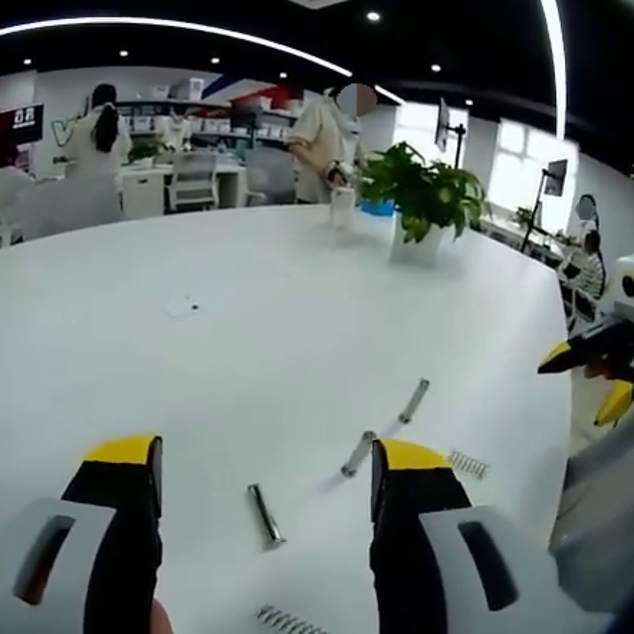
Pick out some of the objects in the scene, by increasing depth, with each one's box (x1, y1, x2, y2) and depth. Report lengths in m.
- metal spring: [449, 450, 489, 479]; 0.248 m
- green potted plant: [361, 142, 489, 263]; 0.685 m
- gray office chair: [17, 174, 122, 242]; 0.881 m
- white desk: [116, 161, 247, 220]; 2.481 m
- gray office chair: [167, 152, 219, 211]; 2.733 m
- green potted plant: [128, 138, 161, 165]; 2.855 m
- green potted plant: [512, 207, 533, 227]; 2.882 m

